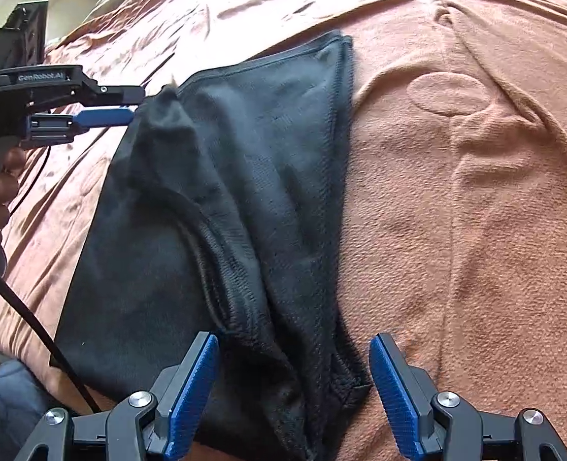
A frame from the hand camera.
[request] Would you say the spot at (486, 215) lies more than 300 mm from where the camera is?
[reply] No
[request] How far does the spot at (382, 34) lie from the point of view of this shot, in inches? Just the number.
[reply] 9.0
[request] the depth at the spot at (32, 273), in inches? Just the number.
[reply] 11.9
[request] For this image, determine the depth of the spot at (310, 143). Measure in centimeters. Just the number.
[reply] 17.9
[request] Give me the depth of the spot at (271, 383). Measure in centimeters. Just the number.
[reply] 12.6
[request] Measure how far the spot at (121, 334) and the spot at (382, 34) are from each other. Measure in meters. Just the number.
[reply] 0.316
